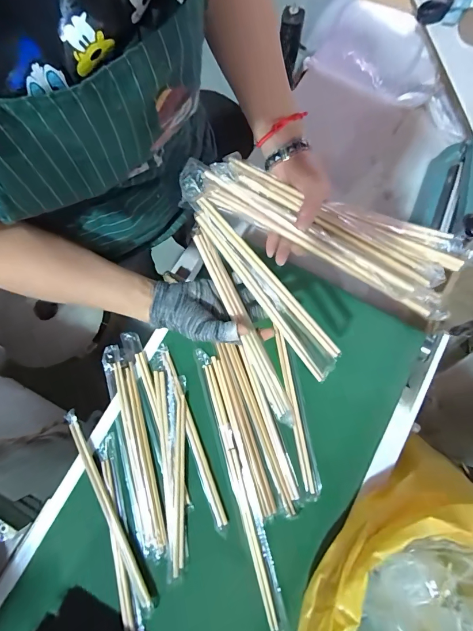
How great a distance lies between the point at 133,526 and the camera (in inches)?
18.71

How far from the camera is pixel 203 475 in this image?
0.494 m

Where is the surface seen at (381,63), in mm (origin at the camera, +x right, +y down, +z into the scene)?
(404, -701, 915)

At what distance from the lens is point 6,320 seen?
103.0 centimetres

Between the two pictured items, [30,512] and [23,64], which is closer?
[23,64]

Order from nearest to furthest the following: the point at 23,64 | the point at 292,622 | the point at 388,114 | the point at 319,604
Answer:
the point at 23,64 → the point at 319,604 → the point at 292,622 → the point at 388,114

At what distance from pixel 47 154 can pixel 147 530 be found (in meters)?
0.487

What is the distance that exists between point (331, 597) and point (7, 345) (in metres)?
1.062

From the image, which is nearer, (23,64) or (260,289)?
(23,64)

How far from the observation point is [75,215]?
1.266 ft

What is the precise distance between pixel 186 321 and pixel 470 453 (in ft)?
3.149

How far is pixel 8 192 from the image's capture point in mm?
214

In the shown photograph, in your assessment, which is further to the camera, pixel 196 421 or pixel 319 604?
pixel 196 421

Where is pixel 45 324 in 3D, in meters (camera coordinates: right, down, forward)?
(-0.612, 0.029, 1.062)

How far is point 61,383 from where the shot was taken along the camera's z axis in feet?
3.383

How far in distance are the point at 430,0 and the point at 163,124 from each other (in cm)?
94.6

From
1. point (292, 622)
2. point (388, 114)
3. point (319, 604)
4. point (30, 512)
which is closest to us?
point (319, 604)

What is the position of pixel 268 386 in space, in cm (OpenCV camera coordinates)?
(3.8, 8.3, 38.6)

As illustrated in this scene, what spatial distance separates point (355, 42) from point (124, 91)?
3.485 ft

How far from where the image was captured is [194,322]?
0.364m

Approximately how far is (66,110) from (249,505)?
1.633ft

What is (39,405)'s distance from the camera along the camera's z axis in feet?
3.310

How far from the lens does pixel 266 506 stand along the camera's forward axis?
47.5cm
